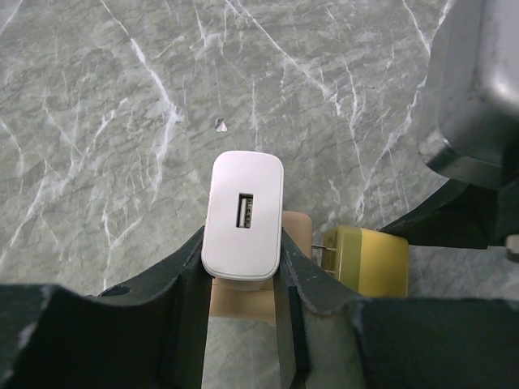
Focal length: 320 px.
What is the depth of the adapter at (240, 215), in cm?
11.4
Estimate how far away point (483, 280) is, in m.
0.214
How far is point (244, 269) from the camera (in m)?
0.093
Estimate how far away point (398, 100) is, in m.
0.265
